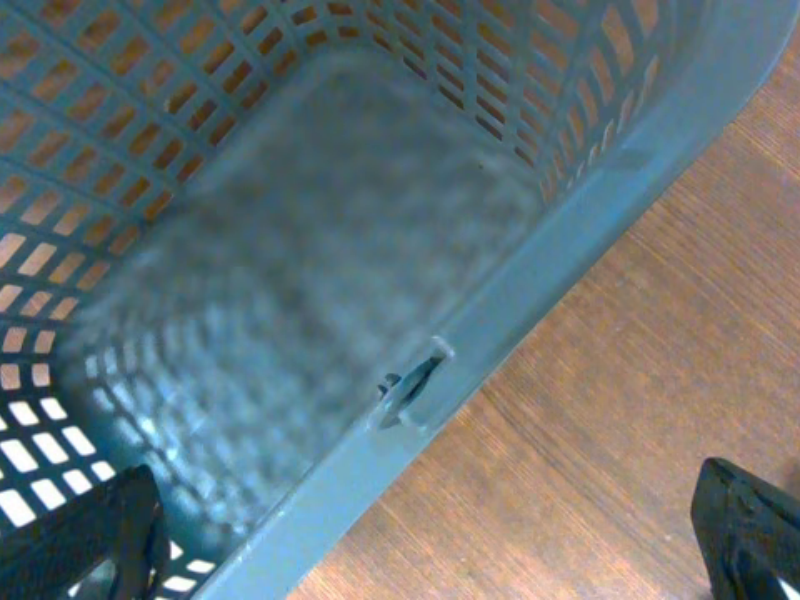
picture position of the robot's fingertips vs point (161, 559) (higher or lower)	higher
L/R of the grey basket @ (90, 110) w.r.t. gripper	left
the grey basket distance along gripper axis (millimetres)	249
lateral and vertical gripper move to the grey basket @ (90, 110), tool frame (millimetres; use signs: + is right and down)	(-194, -36)
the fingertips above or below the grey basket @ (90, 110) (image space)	below
